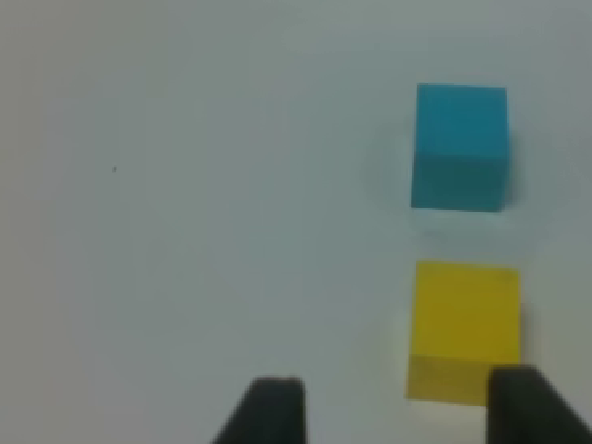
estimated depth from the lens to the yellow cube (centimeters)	35.4
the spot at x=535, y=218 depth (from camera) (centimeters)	41.6
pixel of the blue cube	x=462, y=146
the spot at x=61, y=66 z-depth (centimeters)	48.1
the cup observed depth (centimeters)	Not found.
